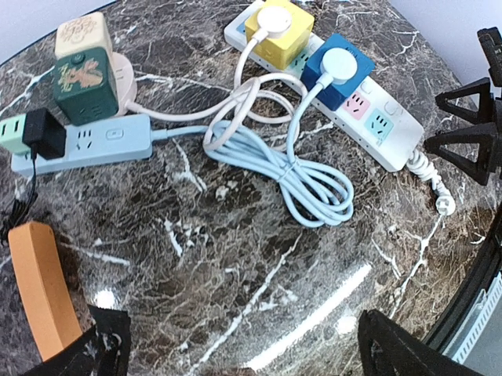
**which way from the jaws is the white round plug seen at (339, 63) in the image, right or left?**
right

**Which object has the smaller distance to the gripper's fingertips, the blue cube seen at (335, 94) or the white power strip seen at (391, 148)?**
blue cube

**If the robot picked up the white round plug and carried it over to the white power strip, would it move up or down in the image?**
down

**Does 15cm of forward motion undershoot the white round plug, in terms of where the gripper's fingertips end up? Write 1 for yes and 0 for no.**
1

